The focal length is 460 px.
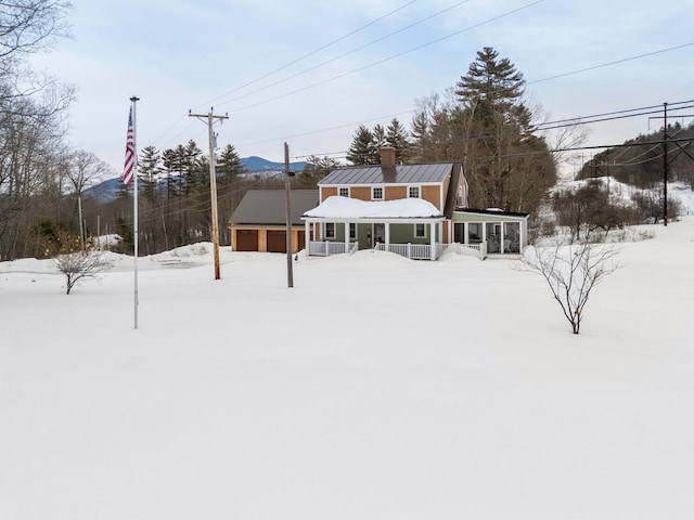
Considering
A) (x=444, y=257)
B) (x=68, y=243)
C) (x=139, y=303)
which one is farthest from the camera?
(x=444, y=257)

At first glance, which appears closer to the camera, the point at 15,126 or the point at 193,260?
the point at 15,126

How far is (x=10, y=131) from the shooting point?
13.8 m

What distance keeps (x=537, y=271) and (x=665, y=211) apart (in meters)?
19.3

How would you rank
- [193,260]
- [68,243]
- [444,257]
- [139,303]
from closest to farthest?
[139,303] < [68,243] < [444,257] < [193,260]

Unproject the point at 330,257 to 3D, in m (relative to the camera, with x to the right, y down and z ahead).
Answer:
(-0.95, -0.15, 26.12)

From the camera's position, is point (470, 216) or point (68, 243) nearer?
point (68, 243)

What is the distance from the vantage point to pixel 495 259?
25.7 meters

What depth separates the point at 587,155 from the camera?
169ft

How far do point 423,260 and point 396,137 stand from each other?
34.3 metres

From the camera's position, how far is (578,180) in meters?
67.4

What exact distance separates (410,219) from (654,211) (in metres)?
26.2

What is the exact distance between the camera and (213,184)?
1983 centimetres

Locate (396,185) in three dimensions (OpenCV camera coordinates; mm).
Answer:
(3071, -4623, 28828)

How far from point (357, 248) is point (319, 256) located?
7.92 feet

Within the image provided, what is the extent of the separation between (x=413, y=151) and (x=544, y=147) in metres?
12.4

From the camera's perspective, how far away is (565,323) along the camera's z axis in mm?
9852

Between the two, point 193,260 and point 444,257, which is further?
point 193,260

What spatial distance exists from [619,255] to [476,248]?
24.4 ft

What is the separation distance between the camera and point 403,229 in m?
28.3

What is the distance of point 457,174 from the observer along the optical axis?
30.5m

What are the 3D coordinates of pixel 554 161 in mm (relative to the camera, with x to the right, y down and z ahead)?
(18297, -8647, 40812)

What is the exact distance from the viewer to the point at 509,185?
4047cm
